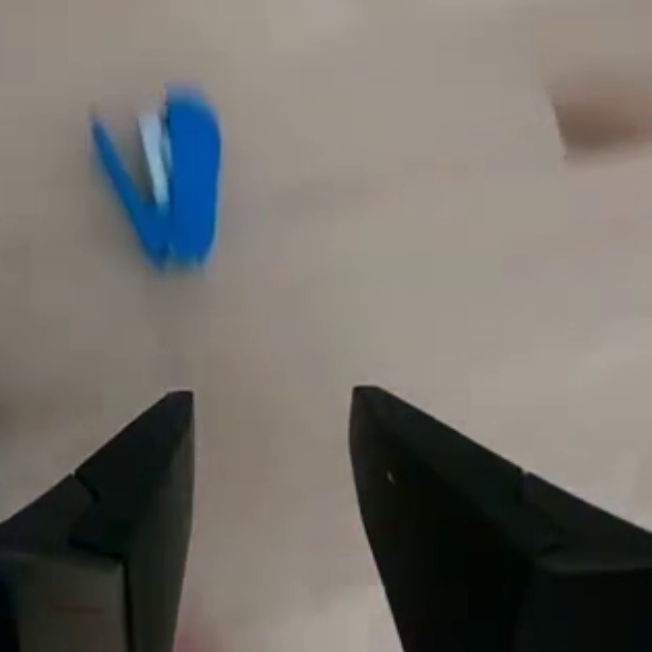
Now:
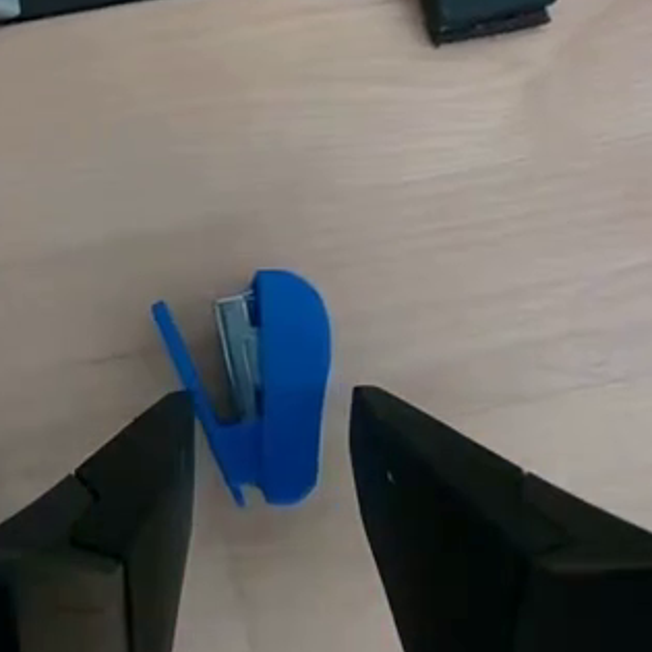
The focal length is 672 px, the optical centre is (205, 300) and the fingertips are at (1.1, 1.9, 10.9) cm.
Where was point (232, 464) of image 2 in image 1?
[152, 240]
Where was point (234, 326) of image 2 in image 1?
[152, 136]
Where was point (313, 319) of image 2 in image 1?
[209, 133]
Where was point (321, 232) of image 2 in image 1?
[216, 70]
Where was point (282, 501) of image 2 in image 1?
[190, 263]
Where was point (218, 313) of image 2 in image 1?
[140, 126]
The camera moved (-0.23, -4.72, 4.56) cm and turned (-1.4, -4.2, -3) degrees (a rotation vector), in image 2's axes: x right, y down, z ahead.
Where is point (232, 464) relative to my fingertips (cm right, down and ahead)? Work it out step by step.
Match in image 1: (152, 240)
Lens distortion: small
With the camera's turn undone = (152, 240) rotated by (1.4, 4.2, 3) degrees = (205, 222)
Shift in y = 222 - 464 = -242 px
Pixels from centre = 222 - 300 = -78 px
Depth = (focal length · move down - pixels from centre · move ahead) / shift = (672 · (-4.72) - (-78) · 4.56) / (-242) = (-3171.84 - (-355.68)) / (-242) = -2816.16 / (-242) = 11.6 cm
Right of the camera = (x - centre x) · depth / focal length = (232 - 205) · 11.6 / 672 = 0.5 cm
Down from the camera = (y - centre y) · depth / focal length = (464 - 300) · 11.6 / 672 = 2.8 cm
From the fingertips = (right, down, depth) - fingertips = (0.5, 2.8, 11.6) - (1.1, 1.9, 10.9) = (-0.6, 0.9, 0.7) cm
Between the fingers? maybe
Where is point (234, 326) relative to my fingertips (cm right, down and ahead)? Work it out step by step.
Match in image 1: (152, 136)
Lens distortion: small
With the camera's turn undone = (152, 136) rotated by (1.4, 4.2, 3) degrees = (210, 118)
Shift in y = 118 - 326 = -208 px
Pixels from centre = 118 - 300 = -182 px
Depth = (focal length · move down - pixels from centre · move ahead) / shift = (672 · (-4.72) - (-182) · 4.56) / (-208) = (-3171.84 - (-829.92)) / (-208) = -2341.92 / (-208) = 11.3 cm
Right of the camera = (x - centre x) · depth / focal length = (234 - 205) · 11.3 / 672 = 0.5 cm
Down from the camera = (y - centre y) · depth / focal length = (326 - 300) · 11.3 / 672 = 0.4 cm
From the fingertips = (right, down, depth) - fingertips = (0.5, 0.4, 11.3) - (1.1, 1.9, 10.9) = (-0.6, -1.5, 0.4) cm
Between the fingers? maybe
